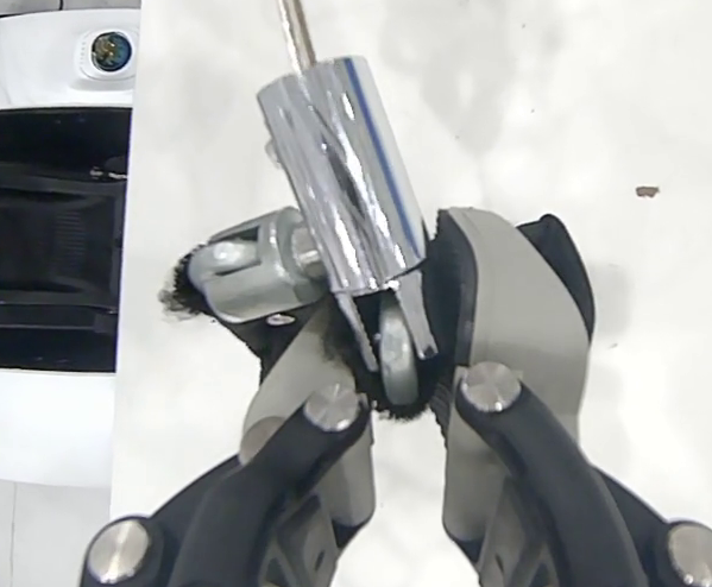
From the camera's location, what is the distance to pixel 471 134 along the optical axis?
28.4cm

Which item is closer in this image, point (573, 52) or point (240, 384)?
point (573, 52)

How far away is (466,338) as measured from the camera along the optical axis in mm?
80

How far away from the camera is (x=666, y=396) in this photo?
0.833 ft

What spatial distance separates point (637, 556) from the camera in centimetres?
6.6

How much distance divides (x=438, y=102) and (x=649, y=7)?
0.382 feet

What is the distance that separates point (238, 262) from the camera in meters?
0.10

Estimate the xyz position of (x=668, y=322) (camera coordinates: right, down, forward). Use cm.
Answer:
(14.5, 1.5, 25.4)

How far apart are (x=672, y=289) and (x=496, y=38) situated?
0.507 feet

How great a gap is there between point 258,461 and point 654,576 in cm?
5.3

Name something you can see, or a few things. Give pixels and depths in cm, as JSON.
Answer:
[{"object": "lock", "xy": [346, 172], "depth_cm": 8.6}]

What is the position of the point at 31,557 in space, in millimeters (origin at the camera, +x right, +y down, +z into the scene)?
(-604, 489, 1127)

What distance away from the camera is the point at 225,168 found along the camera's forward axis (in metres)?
0.33

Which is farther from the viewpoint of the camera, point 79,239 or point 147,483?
point 79,239

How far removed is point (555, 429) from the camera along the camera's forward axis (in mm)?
74

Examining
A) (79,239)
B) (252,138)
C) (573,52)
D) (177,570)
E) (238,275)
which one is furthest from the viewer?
(79,239)

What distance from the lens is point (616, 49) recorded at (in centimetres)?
26.0

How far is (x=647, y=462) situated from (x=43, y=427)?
0.67 metres
